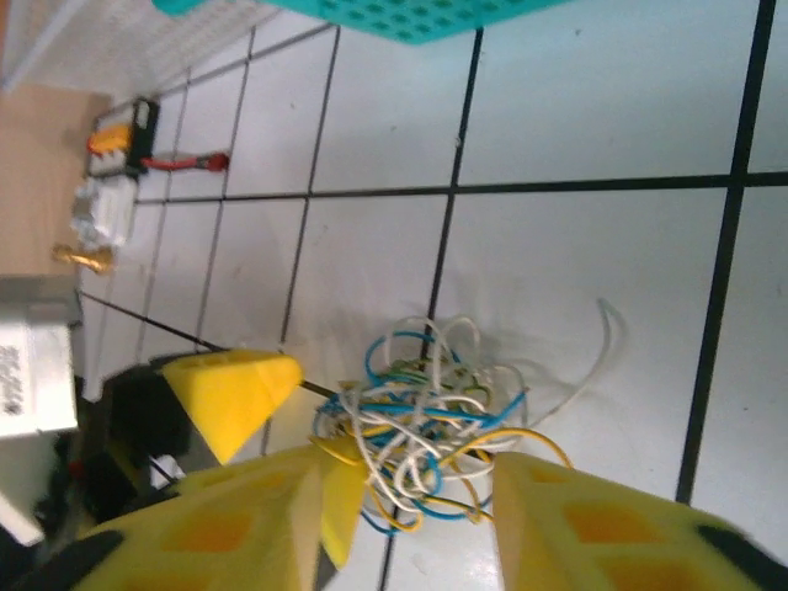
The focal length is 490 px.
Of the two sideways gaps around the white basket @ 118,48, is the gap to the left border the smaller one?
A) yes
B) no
A
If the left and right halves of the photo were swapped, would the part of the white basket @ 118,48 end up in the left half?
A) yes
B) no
B
